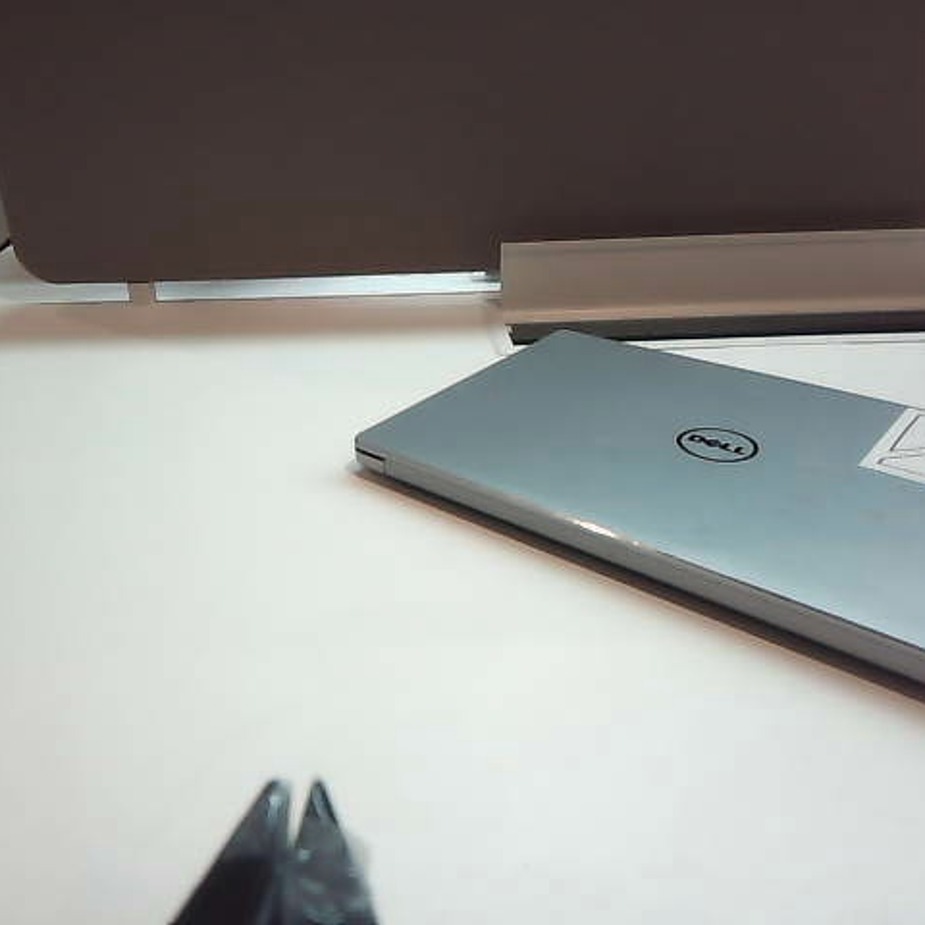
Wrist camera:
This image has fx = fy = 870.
how far is the hand from the round logo near (715, 444) at the finger tips
In centimetres, please. Round it. Answer: Roughly 42 centimetres
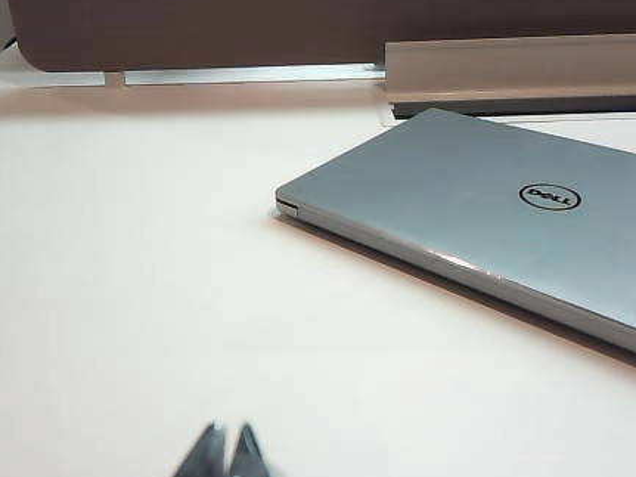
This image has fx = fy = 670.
how far is the hand from the closed laptop near (548, 226) at the finger tips
In centimetres, please. Round it. Answer: Roughly 38 centimetres
